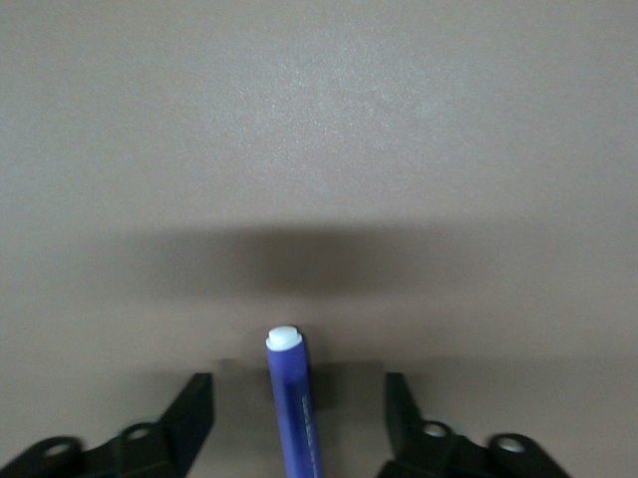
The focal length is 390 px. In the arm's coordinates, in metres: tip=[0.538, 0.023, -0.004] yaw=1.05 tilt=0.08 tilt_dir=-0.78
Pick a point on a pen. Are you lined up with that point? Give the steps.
Pen: pixel (296, 398)
Going straight down, the gripper lands at: (297, 389)
Offset right in the picture ≈ 0.000 m
Offset up in the picture ≈ 0.000 m
Picture right, in the arm's axes = (cos(yaw), sin(yaw)) = (cos(1.05), sin(1.05)) = (0.498, 0.867)
Picture up, in the arm's axes = (-sin(yaw), cos(yaw)) = (-0.867, 0.498)
Move = offset right * picture right + offset up * picture up = 0.000 * (0.498, 0.867) + 0.000 * (-0.867, 0.498) = (0.000, 0.000) m
Goal = tip + move = (0.538, 0.023) + (0.000, 0.000) = (0.538, 0.023) m
Length of the move = sqrt(0.000^2 + 0.000^2) = 0.000 m
Lined up (within 0.02 m)? 0.000 < 0.02, so yes
